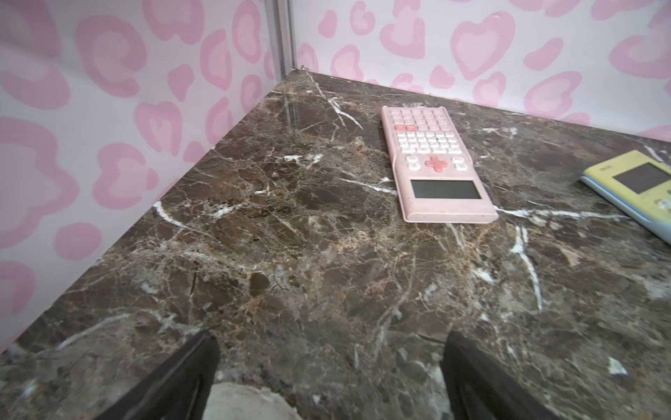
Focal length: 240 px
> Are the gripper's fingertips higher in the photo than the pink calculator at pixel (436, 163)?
no
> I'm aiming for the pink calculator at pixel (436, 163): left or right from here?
right
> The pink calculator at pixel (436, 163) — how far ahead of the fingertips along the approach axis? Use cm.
17
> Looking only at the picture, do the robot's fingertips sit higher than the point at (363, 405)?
yes
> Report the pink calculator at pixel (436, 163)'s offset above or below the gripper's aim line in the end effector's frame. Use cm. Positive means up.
2
